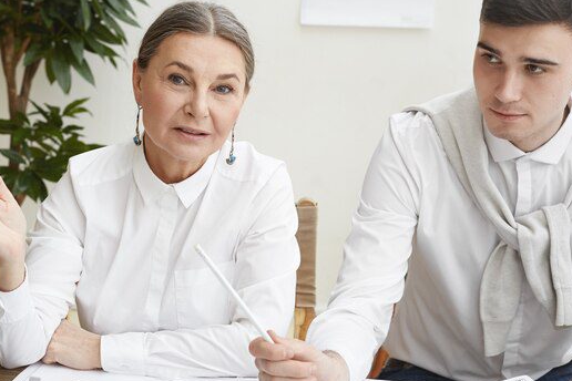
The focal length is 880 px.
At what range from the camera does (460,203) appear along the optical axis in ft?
5.70

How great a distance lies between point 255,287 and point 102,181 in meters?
0.38

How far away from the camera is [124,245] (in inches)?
66.1

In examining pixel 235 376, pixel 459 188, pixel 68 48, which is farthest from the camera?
pixel 68 48

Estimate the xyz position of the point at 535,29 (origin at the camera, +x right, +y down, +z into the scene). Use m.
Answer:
(0.43, -0.28, 1.55)

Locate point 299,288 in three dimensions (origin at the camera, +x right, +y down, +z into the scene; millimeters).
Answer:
(31, 219, 1970)

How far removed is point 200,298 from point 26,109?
2070 millimetres

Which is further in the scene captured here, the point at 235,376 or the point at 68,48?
the point at 68,48

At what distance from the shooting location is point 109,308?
5.45 feet

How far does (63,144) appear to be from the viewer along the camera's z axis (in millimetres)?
3158

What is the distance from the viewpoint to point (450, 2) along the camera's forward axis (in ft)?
11.6

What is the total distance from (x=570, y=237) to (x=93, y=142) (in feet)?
8.24

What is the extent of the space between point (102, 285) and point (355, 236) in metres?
0.49

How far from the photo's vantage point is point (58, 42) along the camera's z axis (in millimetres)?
3189

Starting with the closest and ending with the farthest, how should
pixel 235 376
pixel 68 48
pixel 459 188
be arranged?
pixel 235 376 → pixel 459 188 → pixel 68 48

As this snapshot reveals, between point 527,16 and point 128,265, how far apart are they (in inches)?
33.5

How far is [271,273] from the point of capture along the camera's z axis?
63.8 inches

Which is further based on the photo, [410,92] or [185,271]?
[410,92]

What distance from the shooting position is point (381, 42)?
359cm

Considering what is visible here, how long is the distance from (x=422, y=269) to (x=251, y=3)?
2032 millimetres

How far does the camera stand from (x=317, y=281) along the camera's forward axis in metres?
3.78

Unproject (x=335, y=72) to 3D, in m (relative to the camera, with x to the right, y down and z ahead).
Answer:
(0.20, -0.48, 3.64)

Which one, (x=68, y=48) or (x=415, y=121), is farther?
(x=68, y=48)
